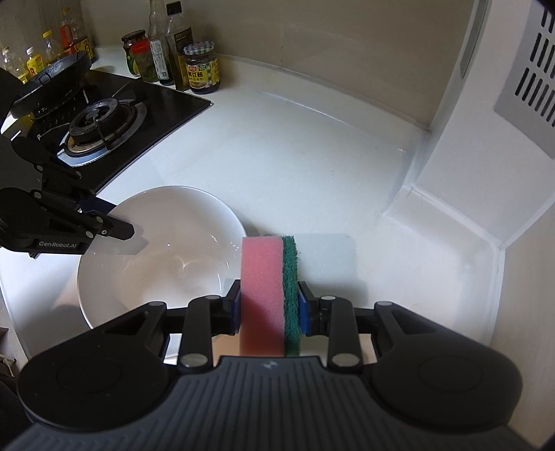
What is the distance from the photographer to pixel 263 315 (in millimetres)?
119

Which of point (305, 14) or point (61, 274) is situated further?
point (305, 14)

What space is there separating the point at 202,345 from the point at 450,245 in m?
0.314

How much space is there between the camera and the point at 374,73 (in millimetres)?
317

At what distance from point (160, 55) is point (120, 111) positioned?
0.161 metres

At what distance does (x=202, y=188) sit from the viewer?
1.066 ft

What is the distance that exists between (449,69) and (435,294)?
29.2cm

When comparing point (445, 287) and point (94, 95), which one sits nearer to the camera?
point (445, 287)

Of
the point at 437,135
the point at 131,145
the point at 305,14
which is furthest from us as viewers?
the point at 131,145

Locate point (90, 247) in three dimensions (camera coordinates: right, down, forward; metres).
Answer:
(-0.152, 0.020, 0.183)

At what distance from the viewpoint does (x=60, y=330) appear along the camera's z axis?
213 millimetres

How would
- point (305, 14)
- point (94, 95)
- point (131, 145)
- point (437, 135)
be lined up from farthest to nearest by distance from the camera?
point (94, 95) > point (131, 145) > point (305, 14) > point (437, 135)

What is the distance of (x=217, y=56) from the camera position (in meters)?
0.449

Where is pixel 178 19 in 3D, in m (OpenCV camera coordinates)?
(-0.173, -0.392, 0.361)

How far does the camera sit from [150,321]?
0.071 m

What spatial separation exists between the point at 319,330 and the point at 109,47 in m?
1.044

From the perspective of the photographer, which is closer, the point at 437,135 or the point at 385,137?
the point at 437,135

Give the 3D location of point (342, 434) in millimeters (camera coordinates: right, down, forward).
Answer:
(13, 38, 34)

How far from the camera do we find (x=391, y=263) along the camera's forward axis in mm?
267

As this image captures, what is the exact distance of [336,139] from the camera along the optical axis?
37.7 centimetres

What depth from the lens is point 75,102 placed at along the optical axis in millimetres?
508

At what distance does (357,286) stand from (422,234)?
115 mm

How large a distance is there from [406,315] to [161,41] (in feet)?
1.908
